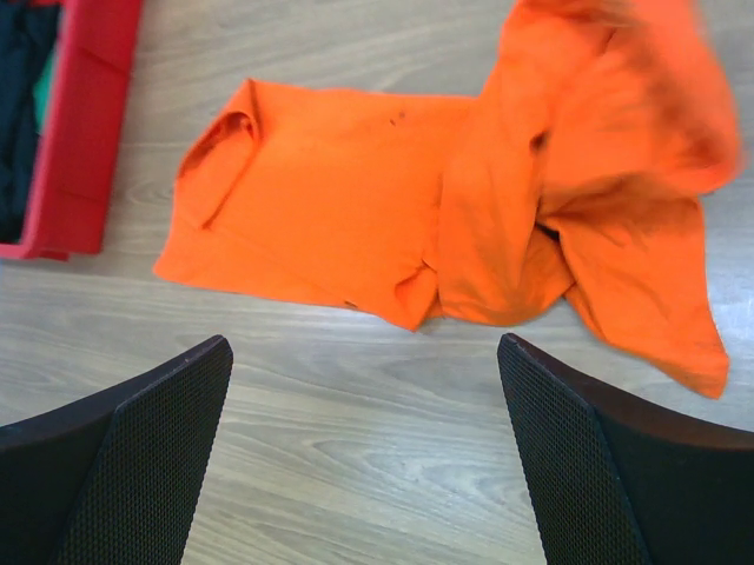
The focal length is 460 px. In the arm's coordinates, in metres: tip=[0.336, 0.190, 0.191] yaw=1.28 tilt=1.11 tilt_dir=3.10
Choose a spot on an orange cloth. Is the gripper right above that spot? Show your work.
Orange cloth: at (402, 208)
Spot straight below the gripper: (492, 356)
Error right in the picture ≈ -0.057 m
Error up in the picture ≈ 0.108 m
Picture right, in the arm's axes = (cos(yaw), sin(yaw)) = (cos(1.28), sin(1.28)) = (0.287, 0.958)
Picture up, in the arm's axes = (-sin(yaw), cos(yaw)) = (-0.958, 0.287)
Move = error right × picture right + error up × picture up = -0.057 × (0.287, 0.958) + 0.108 × (-0.958, 0.287) = (-0.120, -0.024) m
Target = tip + move = (0.336, 0.190) + (-0.120, -0.024) = (0.216, 0.166) m
Length of the move = √((-0.120)² + (-0.024)²) = 0.122 m
Lined up (within 0.02 m)? 0.122 ≥ 0.02, so no
